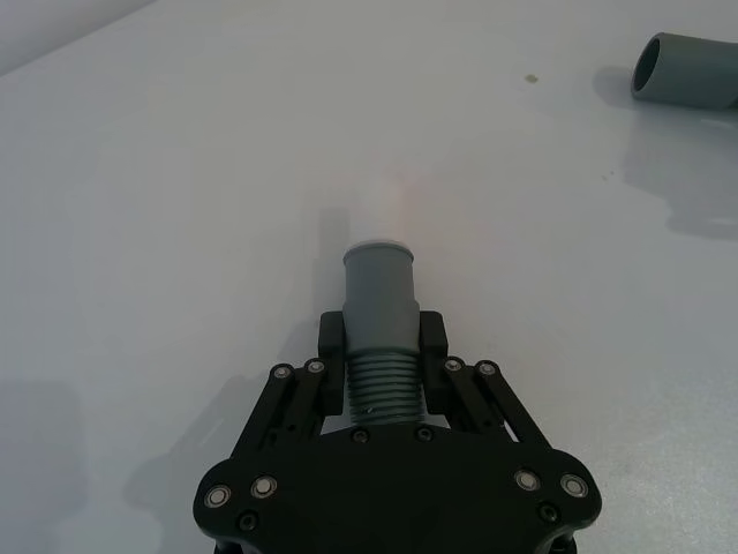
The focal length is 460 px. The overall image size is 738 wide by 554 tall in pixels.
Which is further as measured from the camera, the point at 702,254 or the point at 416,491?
the point at 702,254

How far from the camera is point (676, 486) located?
0.15m

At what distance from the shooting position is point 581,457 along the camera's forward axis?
0.15 meters

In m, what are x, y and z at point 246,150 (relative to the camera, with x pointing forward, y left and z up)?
(0.219, 0.059, 0.062)

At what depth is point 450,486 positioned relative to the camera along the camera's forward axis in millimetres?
95

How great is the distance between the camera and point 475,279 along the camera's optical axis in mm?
186

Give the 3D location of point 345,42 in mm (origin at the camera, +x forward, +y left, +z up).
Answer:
(253, 13, 132)

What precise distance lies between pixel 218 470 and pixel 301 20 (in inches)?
9.85

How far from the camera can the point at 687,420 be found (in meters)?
0.16

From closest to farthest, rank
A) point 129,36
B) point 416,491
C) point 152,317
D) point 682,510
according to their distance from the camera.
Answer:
point 416,491 → point 682,510 → point 152,317 → point 129,36

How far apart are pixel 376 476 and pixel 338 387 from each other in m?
0.05

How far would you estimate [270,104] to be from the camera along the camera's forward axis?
9.16 inches

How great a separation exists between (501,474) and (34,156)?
244mm

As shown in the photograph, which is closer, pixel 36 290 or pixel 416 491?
pixel 416 491

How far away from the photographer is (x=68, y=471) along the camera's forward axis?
0.511 ft

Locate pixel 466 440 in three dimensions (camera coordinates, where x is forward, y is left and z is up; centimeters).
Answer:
(10.7, -2.3, -3.8)

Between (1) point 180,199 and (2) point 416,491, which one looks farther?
(1) point 180,199

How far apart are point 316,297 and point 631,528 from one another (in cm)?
13.5

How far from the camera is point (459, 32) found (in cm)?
25.6

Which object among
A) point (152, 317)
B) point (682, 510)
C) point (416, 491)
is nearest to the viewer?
point (416, 491)

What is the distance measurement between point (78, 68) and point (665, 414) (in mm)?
320

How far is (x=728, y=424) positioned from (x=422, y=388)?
111 millimetres

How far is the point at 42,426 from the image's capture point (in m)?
0.16
